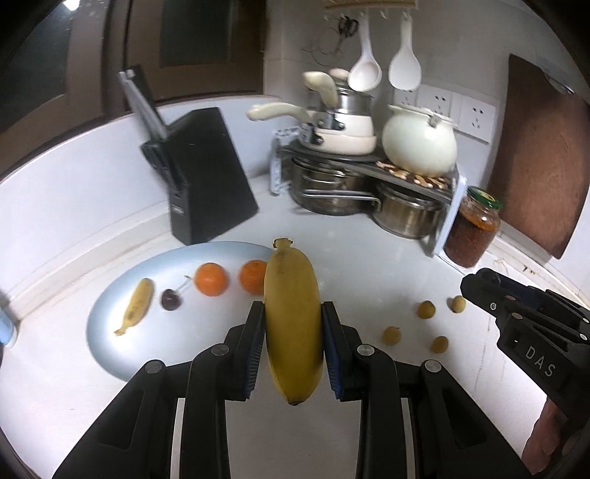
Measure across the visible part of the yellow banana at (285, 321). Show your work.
True size: about 2.7 cm
Edges: (266, 322), (321, 320)
Apparent size = sqrt((321 - 266)^2 + (322 - 320)^2) = 55 px
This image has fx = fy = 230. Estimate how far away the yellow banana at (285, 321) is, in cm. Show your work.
Distance from the camera = focal length * true size / apparent size = 230 * 2.7 / 55 = 11.3 cm
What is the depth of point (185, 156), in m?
0.286
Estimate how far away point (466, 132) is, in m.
0.342
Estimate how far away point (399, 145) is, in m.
0.354
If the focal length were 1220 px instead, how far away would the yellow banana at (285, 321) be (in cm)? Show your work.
Distance from the camera = focal length * true size / apparent size = 1220 * 2.7 / 55 = 59.9 cm
